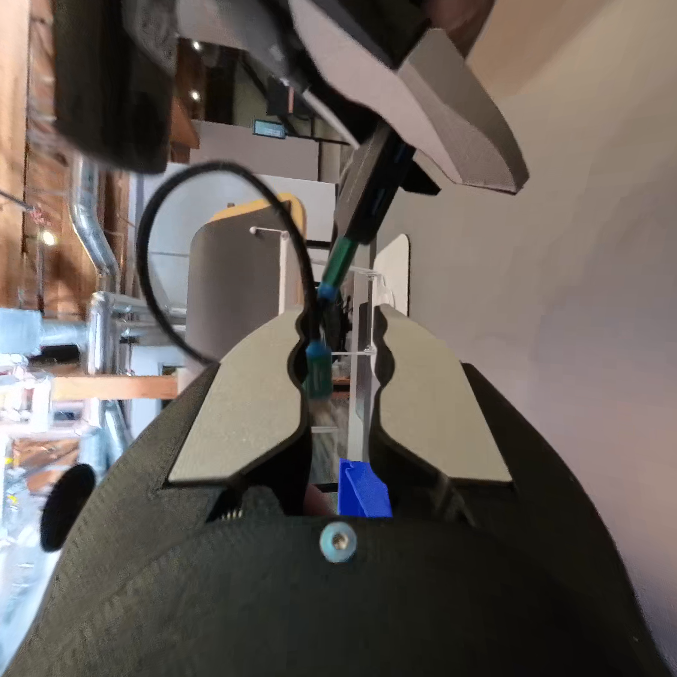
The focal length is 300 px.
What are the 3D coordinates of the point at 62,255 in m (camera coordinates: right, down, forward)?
(-3.267, -0.979, 3.590)

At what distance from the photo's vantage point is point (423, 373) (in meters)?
0.089

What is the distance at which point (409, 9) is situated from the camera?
0.261 feet

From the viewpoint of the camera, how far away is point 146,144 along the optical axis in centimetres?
12.7

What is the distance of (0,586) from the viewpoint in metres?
2.330

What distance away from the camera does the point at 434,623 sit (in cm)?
4.2

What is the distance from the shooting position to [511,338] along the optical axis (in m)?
0.237

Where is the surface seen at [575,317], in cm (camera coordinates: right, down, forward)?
(14.6, -1.3, 18.5)

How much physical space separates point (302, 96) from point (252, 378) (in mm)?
158

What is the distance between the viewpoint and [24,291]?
3.102m

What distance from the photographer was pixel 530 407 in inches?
8.53

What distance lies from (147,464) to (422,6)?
142 millimetres

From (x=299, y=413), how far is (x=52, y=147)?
16.451 feet

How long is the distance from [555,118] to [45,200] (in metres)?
4.815

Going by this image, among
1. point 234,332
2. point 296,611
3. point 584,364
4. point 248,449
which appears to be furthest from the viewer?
point 234,332

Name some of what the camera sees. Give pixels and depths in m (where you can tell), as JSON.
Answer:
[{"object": "blue collar", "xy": [316, 349]}, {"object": "box", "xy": [365, 202], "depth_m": 0.124}]

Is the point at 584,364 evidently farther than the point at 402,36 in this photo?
Yes

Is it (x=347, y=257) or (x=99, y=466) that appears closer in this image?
(x=347, y=257)
